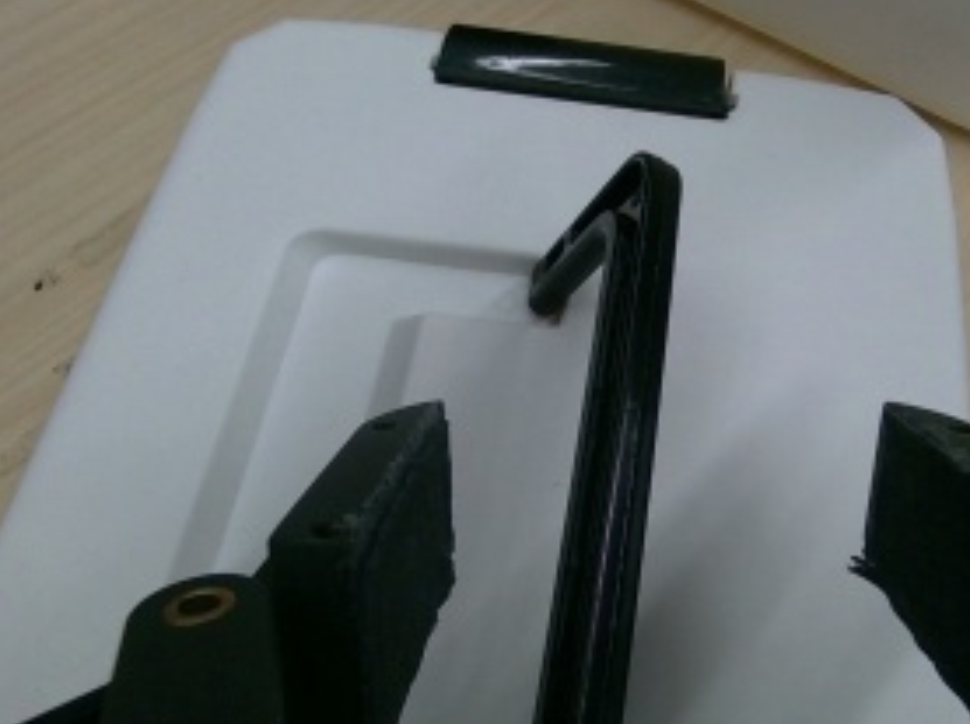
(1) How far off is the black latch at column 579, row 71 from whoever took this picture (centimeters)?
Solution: 17.6 centimeters
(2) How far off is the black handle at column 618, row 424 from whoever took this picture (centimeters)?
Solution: 9.9 centimeters
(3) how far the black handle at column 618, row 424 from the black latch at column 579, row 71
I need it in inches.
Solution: 4.4 inches
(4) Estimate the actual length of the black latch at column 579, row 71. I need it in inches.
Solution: 2.7 inches
